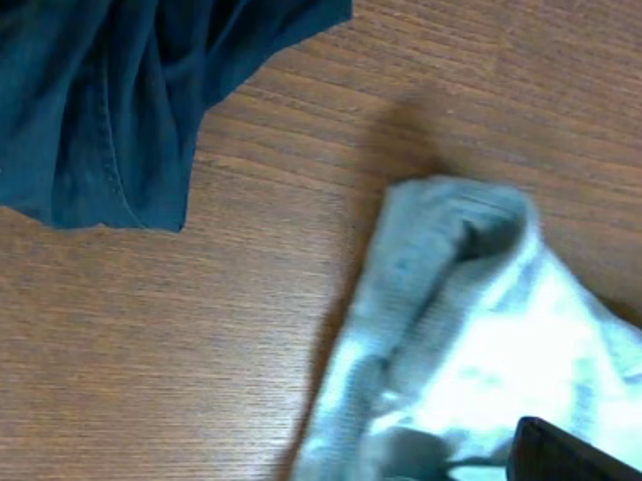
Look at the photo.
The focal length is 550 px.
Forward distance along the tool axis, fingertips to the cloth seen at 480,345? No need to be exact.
around 10cm

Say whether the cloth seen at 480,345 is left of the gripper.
no

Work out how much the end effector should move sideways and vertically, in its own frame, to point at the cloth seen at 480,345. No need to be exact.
9cm right and 5cm down

